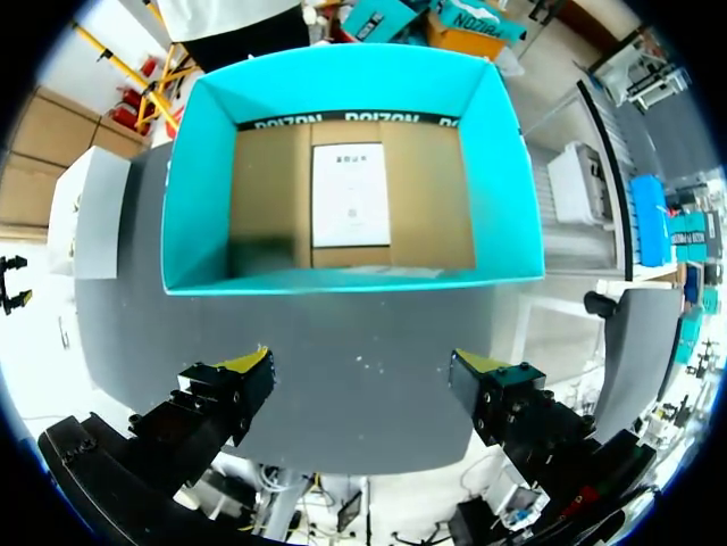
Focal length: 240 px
Prompt: Work out how far the white paper sheet @ [350, 193] is from the camera's viewpoint.
Response: About 0.345 m.

Prompt: Work out how far the surface at [528, 320] is from the camera's viewpoint.
Response: About 0.350 m.

Prompt: Work out how far the surface at [292, 347] is from the camera's viewpoint.
Response: About 0.348 m.

Prompt: Work out how far the surface at [298, 149] is from the camera's viewpoint.
Response: About 0.342 m.

Prompt: Work out how far the surface at [225, 176] is from the camera's viewpoint.
Response: About 0.319 m.

Prompt: Work out how far the surface at [525, 286] is from the camera's viewpoint.
Response: About 0.351 m.

Prompt: The surface at [326, 346] — depth?
Response: 0.348 m from the camera.

